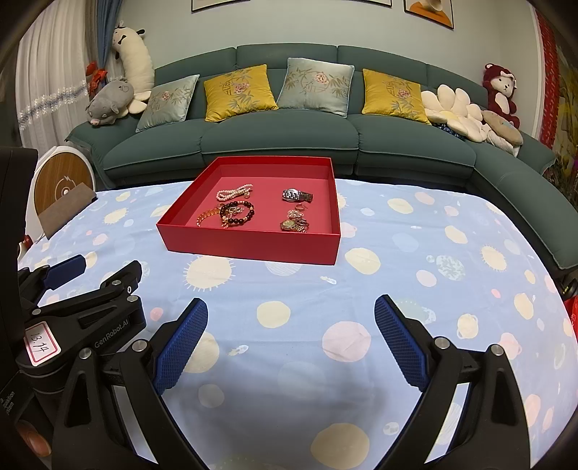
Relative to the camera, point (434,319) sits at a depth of 0.199 meters.
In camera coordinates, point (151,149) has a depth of 0.905 meters.
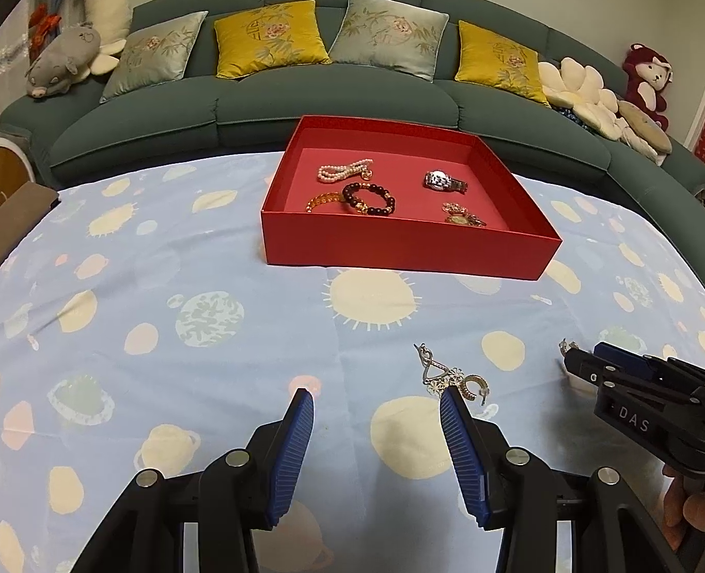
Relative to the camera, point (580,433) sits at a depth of 0.158 meters.
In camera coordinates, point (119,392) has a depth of 0.159 meters.
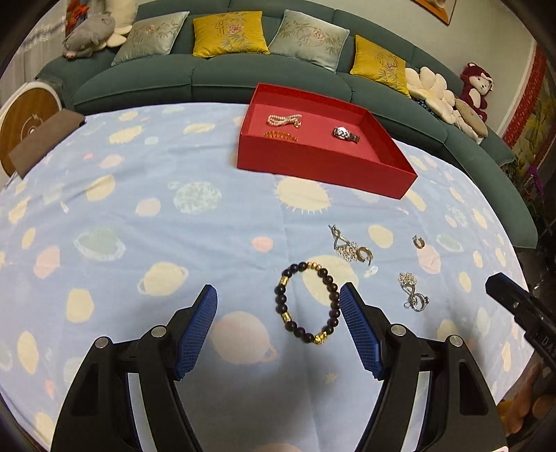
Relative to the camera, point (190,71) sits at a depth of 0.661 meters.
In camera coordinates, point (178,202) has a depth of 0.204 meters.
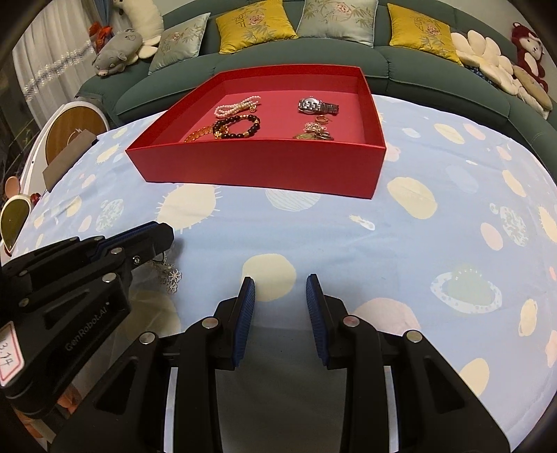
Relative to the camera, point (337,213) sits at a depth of 0.153 meters.
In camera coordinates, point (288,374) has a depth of 0.096 meters.
